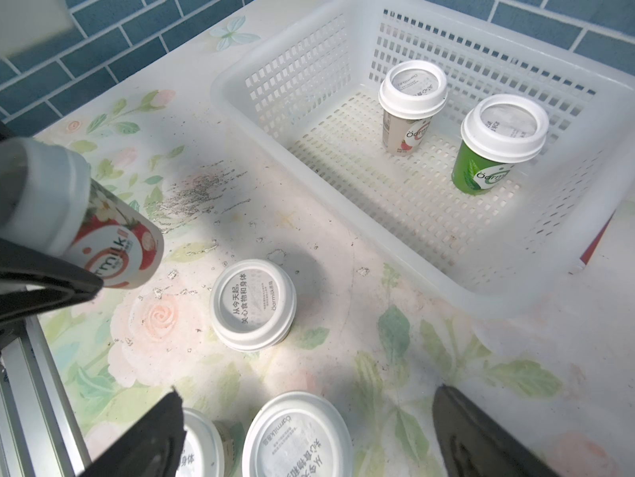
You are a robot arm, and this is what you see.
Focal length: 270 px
How much farther away does the spot at (287, 139) sit than the spot at (156, 250)?
(A) 206 mm
(B) 112 mm
Answer: A
At what distance from the camera does the spot at (33, 408) appear?
(A) 853 mm
(B) 463 mm
(C) 252 mm
Answer: C
Please identify which of the spot at (117, 66) and the spot at (468, 227) is nearest the camera.
(A) the spot at (117, 66)
(B) the spot at (468, 227)
Answer: B
Checking: how far is the spot at (309, 94) from my camera right now?
(A) 217 mm
(B) 358 mm
(C) 591 mm
Answer: B
Looking at this photo, what's the depth of the spot at (67, 49)?
(A) 469 mm
(B) 292 mm
(C) 753 mm
(D) 1208 mm
Answer: A
